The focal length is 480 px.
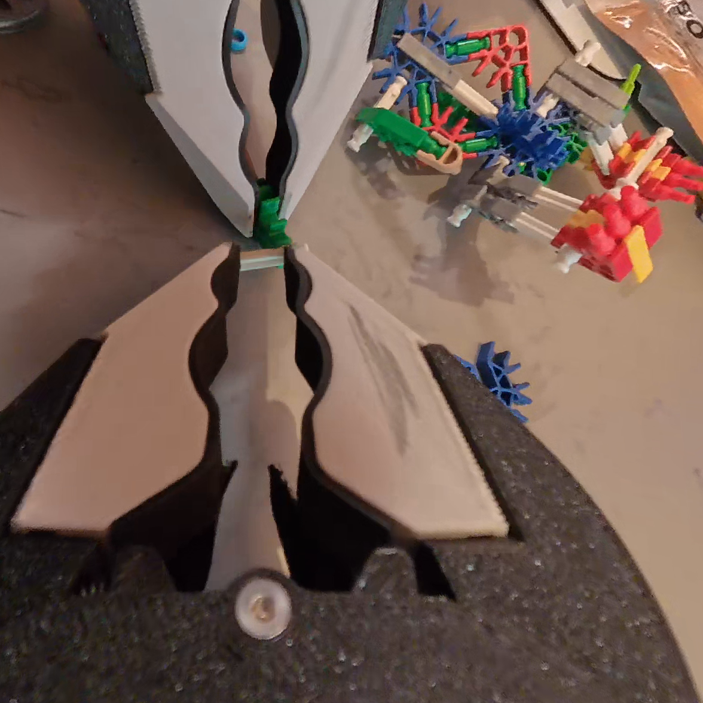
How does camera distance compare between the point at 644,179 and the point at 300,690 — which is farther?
the point at 644,179

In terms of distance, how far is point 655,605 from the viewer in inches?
2.62

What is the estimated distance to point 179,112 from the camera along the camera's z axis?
4.50 inches

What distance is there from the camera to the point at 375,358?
0.310ft

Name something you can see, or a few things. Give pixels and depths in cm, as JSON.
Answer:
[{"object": "white rod", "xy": [261, 259], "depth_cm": 15.4}]

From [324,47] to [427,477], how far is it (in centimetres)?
10.8

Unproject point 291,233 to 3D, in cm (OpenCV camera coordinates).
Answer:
(-2.4, -4.5, 17.8)

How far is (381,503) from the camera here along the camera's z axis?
71mm

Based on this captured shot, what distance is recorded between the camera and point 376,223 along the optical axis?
198mm

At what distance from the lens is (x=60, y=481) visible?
6.4cm

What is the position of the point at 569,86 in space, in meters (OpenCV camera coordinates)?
(0.083, -0.106, 0.198)

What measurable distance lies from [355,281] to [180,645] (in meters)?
0.150

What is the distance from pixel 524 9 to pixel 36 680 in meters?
0.353

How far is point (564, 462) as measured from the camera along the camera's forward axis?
0.214 meters

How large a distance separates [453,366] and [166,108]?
0.309ft

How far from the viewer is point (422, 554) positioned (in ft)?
0.224
